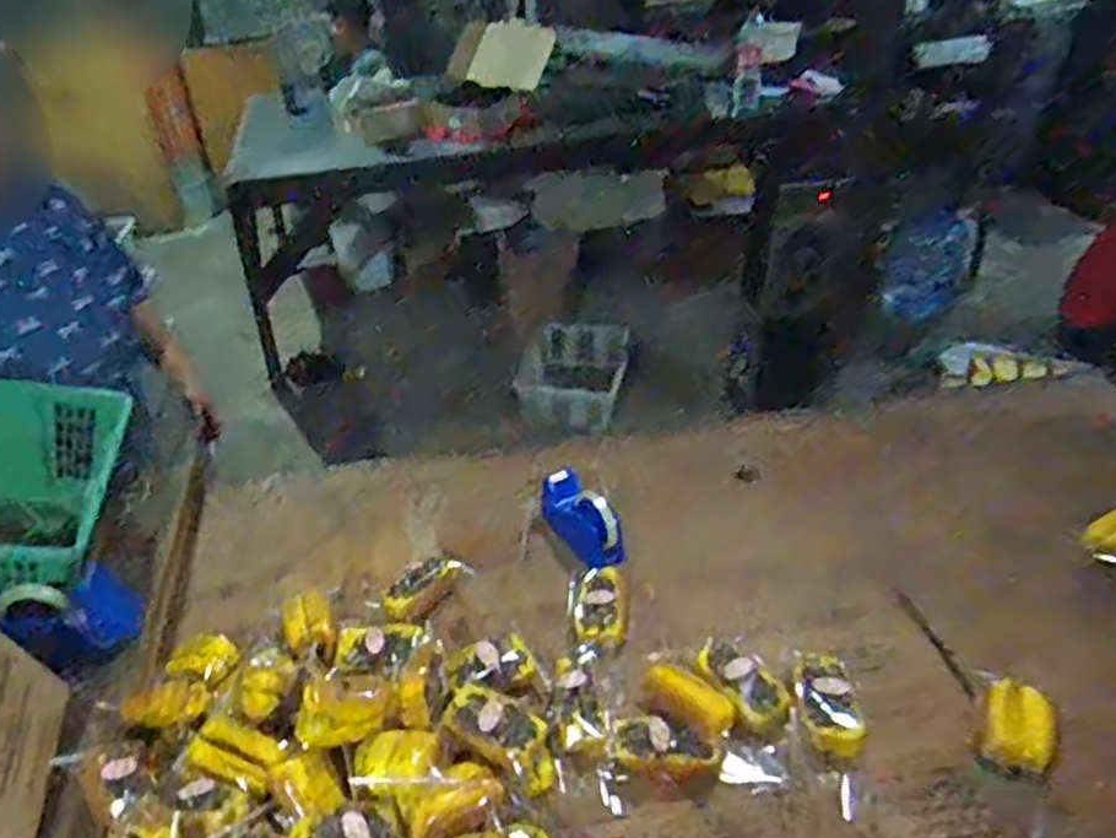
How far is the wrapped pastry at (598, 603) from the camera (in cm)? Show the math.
Edges: (605, 567), (605, 649)
True span ≈ 11.6 cm
Span in pixels = 649 − 567 = 82 px
Focal length ≈ 820 px
Distance = focal length × true span / span in pixels = 820 × 11.6 / 82 = 116.0 cm
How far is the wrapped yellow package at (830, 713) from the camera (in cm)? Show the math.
Edges: (809, 653), (845, 759)
True span ≈ 13.7 cm
Span in pixels = √((845 − 809)² + (759 − 653)²) = 112 px
Distance = focal length × true span / span in pixels = 820 × 13.7 / 112 = 100.3 cm
